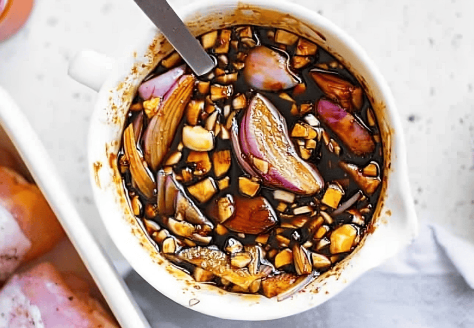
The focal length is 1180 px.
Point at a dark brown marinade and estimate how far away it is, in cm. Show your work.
Pixel: (236, 170)
Edges: (122, 177), (378, 141)
Size in pixels = √((378 − 122)² + (177 − 141)²) = 259 px
Real size ≈ 10.4 cm
Distance = focal length × real size ÷ size in pixels = 1180 × 10.4 ÷ 259 = 47.4 cm
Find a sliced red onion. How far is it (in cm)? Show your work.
Pixel: (275, 150)
Edges: (247, 109), (305, 194)
Size in pixels = √((305 − 247)² + (194 − 109)²) = 103 px
Real size ≈ 4.1 cm
Distance = focal length × real size ÷ size in pixels = 1180 × 4.1 ÷ 103 = 47.0 cm
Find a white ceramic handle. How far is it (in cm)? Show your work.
Pixel: (90, 68)
Edges: (69, 68), (111, 69)
Size in pixels = √((111 − 69)² + (69 − 68)²) = 42 px
Real size ≈ 1.6 cm
Distance = focal length × real size ÷ size in pixels = 1180 × 1.6 ÷ 42 = 45.0 cm
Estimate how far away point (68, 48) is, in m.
0.523
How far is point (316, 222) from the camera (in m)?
0.477
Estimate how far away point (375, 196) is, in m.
0.472
